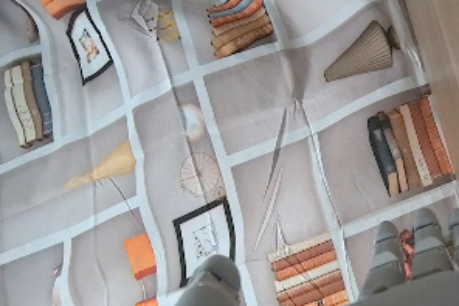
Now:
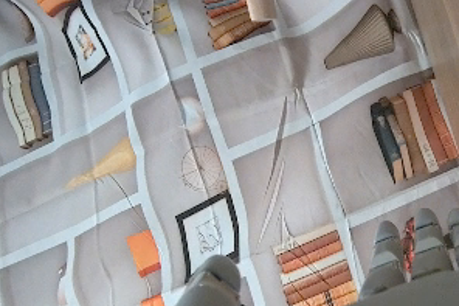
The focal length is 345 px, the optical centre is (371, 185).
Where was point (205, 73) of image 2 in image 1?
[207, 81]
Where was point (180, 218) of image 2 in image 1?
[177, 222]
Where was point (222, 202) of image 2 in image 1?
[219, 208]
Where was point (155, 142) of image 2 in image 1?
[156, 146]
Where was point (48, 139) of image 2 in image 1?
[49, 139]
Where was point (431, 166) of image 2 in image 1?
[425, 180]
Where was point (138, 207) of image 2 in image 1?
[136, 210]
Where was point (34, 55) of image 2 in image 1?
[38, 56]
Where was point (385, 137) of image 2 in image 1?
[381, 150]
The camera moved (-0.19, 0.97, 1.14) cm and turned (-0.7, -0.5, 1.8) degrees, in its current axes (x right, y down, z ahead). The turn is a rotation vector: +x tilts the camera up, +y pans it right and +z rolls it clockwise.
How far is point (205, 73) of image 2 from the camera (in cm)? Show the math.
Match in image 1: (207, 81)
Lens distortion: small, but non-square pixels can throw off triangulation
Estimated depth ≈ 56.7 cm
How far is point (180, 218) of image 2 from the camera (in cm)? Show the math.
Match in image 1: (177, 222)
Lens distortion: small
Corrected for the turn = (177, 222) rotated by (0.7, 0.5, -1.8) degrees = (182, 224)
Shift in y = 224 − 218 = 6 px, too small to triangulate
Estimated depth ≈ 55.9 cm
